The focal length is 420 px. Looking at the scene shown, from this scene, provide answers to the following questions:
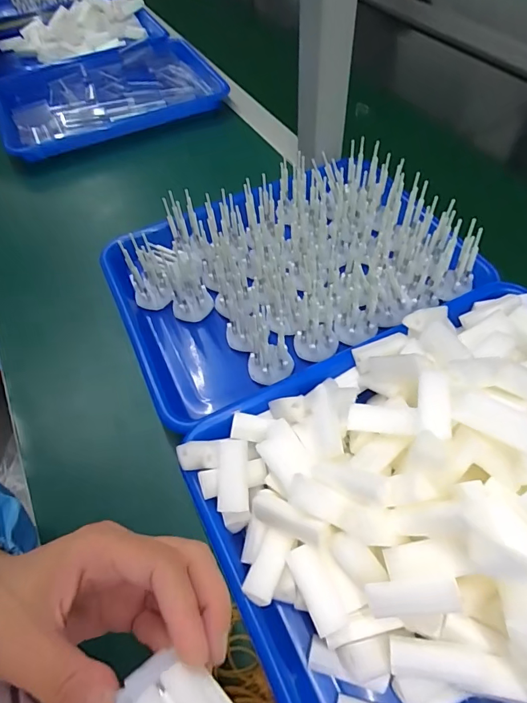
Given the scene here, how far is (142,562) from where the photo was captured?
190 millimetres

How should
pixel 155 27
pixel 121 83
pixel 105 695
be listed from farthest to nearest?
pixel 155 27, pixel 121 83, pixel 105 695

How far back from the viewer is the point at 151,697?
0.159 meters

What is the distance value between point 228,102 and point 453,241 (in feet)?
1.499

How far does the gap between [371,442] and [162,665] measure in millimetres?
165

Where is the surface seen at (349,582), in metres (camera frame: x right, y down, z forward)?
(0.050, 0.134, 0.247)

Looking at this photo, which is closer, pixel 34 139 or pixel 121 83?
pixel 34 139

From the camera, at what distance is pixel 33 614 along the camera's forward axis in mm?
184

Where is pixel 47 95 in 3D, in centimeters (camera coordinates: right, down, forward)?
(-35.9, -42.6, 70.6)

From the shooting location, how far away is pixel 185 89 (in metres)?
0.687

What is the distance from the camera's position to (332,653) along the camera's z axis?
245mm

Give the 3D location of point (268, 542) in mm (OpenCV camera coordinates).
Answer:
(3, 116, 258)

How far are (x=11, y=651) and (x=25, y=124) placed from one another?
713 mm

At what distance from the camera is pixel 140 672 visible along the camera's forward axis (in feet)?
0.543

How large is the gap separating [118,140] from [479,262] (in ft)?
1.760

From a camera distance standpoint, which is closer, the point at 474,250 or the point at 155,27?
the point at 474,250

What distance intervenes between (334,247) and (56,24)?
92.0cm

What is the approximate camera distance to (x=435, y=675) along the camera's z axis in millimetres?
224

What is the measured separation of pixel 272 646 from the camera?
0.827ft

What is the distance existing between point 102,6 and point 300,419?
103.1 cm

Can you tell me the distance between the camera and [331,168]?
44.5 cm

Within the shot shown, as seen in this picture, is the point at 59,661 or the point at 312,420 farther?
the point at 312,420

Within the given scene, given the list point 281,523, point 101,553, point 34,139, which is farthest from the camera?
point 34,139
